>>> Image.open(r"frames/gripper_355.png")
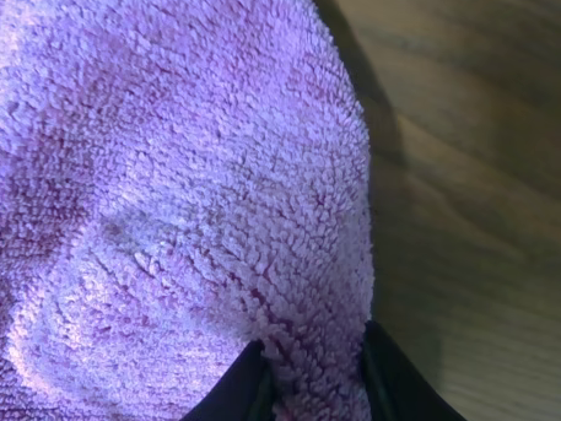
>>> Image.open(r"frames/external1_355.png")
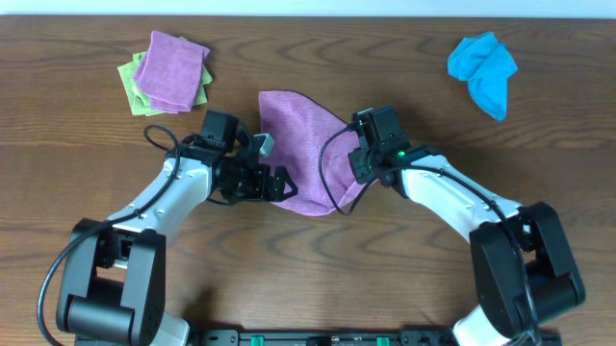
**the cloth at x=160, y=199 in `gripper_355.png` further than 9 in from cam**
no

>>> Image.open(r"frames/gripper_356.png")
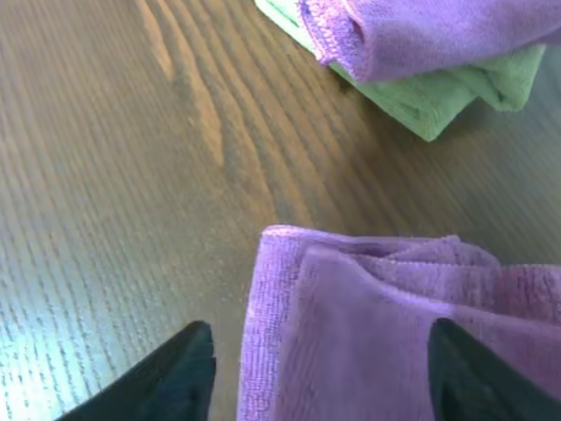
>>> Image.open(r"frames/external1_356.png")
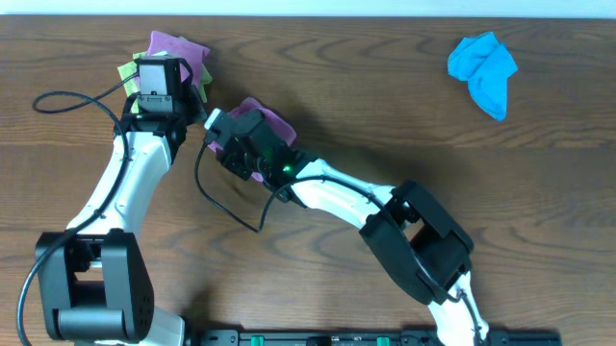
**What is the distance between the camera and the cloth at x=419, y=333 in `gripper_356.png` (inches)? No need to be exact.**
Close to 6 in.

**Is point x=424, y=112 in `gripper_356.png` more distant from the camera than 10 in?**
no

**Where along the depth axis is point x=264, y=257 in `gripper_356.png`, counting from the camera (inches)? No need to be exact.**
7 in or so.

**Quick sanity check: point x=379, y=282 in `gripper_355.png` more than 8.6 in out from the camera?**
no

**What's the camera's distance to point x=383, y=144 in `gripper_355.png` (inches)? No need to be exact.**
5 in.

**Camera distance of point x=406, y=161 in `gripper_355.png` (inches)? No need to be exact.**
5 in from the camera.

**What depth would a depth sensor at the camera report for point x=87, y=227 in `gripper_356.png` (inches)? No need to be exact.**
7 in from the camera.

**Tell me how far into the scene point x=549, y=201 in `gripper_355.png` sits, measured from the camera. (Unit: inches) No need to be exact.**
Roughly 5 in from the viewpoint.

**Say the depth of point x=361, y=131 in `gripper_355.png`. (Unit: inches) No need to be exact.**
I'd estimate 5 in.

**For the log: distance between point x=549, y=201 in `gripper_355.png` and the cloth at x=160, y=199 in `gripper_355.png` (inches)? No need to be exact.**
About 5 in, straight-line.

